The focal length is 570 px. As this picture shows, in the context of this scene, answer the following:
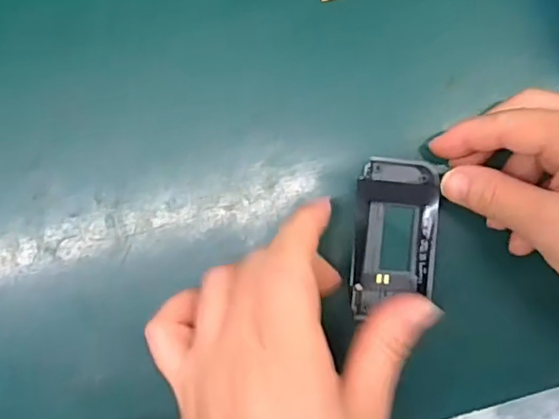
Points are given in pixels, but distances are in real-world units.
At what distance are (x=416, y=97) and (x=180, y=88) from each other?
118 mm

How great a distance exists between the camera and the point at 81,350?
11.71 inches

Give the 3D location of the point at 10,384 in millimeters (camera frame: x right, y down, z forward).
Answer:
(-117, 76, 302)

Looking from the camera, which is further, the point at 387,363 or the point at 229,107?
the point at 229,107

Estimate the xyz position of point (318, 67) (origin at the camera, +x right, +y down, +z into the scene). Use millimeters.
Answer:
(21, -72, 282)

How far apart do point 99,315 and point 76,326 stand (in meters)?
0.012

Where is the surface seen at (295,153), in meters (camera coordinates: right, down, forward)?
(0.010, -0.029, 0.284)

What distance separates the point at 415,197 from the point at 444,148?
3.1 cm

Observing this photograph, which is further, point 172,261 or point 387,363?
point 172,261

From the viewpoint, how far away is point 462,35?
0.275m

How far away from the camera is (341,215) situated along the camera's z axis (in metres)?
0.283

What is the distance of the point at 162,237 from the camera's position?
0.960 ft

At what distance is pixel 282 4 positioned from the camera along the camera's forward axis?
0.923 feet

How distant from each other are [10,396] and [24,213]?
83mm

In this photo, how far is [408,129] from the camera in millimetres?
278

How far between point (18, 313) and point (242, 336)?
12.6cm

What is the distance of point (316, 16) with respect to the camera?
28.0 centimetres

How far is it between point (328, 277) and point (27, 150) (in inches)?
6.21

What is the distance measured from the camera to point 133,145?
0.296 meters

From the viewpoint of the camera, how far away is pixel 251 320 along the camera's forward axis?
229 mm

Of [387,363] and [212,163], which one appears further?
[212,163]
